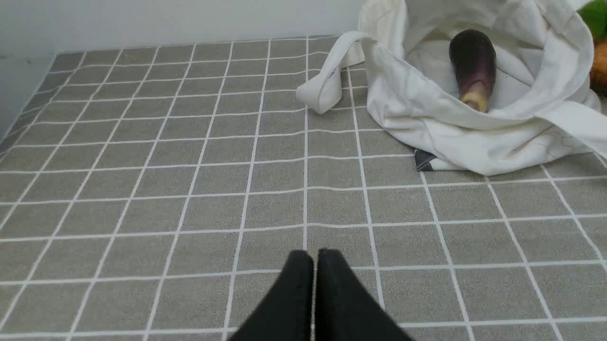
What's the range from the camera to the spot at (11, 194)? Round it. 36 cm
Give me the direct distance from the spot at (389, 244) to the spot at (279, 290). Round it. 22 cm
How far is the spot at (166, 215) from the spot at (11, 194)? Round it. 14 cm
